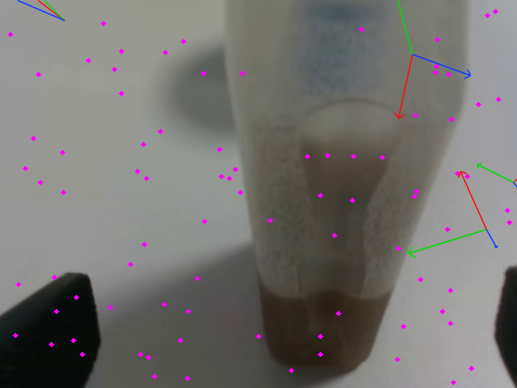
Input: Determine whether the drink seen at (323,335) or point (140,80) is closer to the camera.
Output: drink seen at (323,335)
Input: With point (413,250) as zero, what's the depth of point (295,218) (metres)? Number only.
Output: -0.093
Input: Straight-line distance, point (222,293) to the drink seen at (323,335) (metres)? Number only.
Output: 0.052
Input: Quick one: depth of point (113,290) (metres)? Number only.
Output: 0.186
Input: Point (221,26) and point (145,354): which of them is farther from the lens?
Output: point (221,26)
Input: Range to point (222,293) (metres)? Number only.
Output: 0.183
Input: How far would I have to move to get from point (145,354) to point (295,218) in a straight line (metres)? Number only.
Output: 0.098
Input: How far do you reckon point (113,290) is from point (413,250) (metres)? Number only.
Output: 0.116
